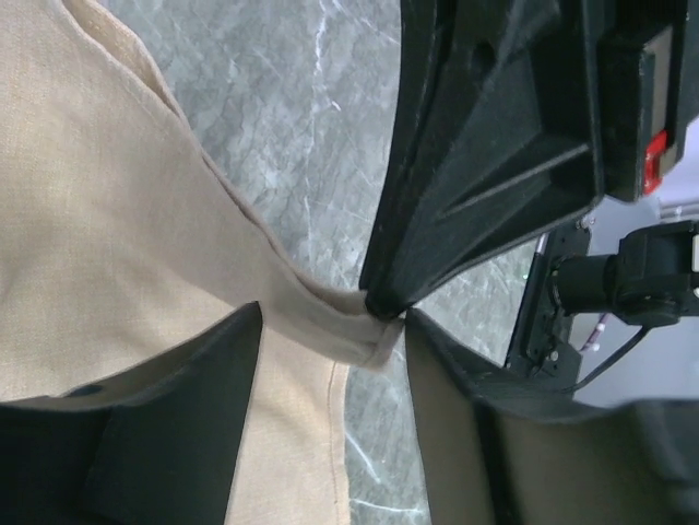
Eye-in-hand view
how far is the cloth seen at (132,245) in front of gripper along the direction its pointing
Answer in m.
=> 0.075 m along the approach axis.
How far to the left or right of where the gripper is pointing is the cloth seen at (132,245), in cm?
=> 11.4 cm left.
